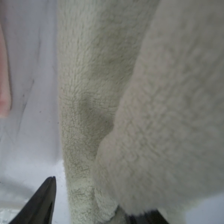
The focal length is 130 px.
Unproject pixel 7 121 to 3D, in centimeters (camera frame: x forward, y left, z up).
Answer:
(8.3, 7.9, -0.7)

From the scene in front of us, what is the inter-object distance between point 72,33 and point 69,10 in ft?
0.035

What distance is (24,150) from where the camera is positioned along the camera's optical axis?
92 mm

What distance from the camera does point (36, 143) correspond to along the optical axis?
0.092m

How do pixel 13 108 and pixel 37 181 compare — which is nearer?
pixel 13 108

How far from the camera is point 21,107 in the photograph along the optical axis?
81mm

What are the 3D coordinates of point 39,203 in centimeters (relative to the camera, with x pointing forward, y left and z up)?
(6.2, 3.9, -4.6)

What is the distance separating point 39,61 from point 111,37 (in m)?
0.048

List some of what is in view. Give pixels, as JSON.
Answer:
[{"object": "pale green towel", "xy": [167, 96]}]

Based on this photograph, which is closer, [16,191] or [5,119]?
[5,119]

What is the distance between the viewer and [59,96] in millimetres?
84

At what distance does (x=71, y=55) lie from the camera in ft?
0.247

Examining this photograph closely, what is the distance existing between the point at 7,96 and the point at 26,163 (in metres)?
0.055

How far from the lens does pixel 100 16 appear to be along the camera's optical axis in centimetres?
7.1

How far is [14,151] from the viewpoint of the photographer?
91mm

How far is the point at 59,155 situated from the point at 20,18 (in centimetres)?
9.2

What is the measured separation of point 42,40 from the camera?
72 millimetres

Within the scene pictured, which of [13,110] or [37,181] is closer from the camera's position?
[13,110]
